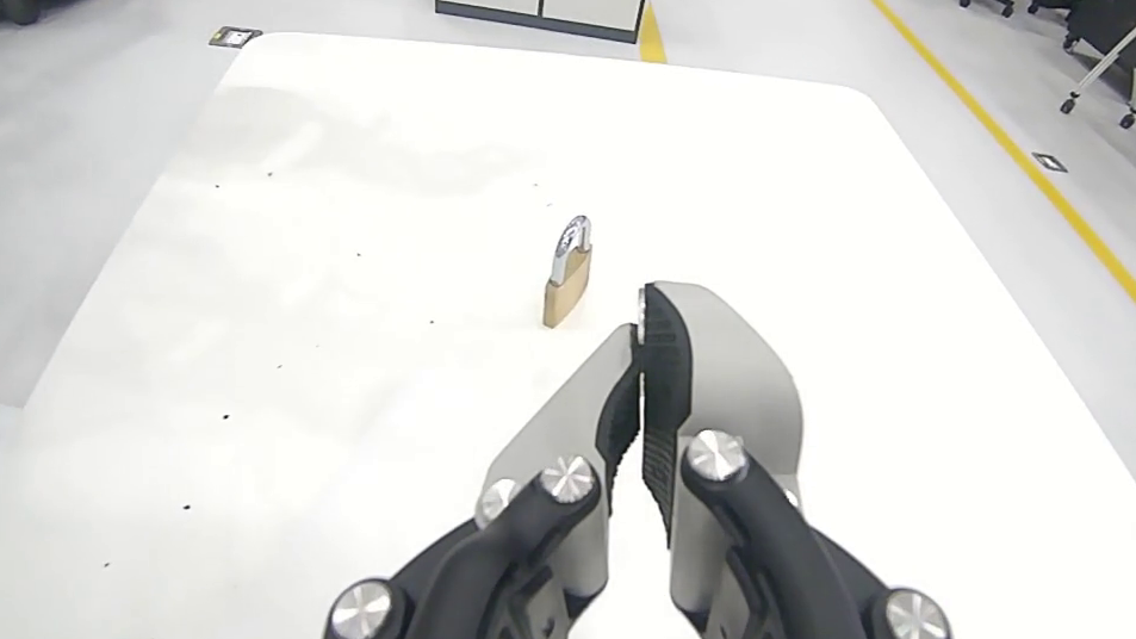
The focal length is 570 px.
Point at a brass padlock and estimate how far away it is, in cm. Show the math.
Position in the image: (572, 256)
Endpoints: (556, 325), (584, 215)
Apparent span = sqrt((584 - 556)^2 + (325 - 215)^2) = 114 px
Real span ≈ 6.6 cm
Depth = focal length * real span / apparent span = 570 * 6.6 / 114 = 33.0 cm
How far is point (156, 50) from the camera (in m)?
1.653
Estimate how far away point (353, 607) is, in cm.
7.2
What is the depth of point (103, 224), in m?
1.194
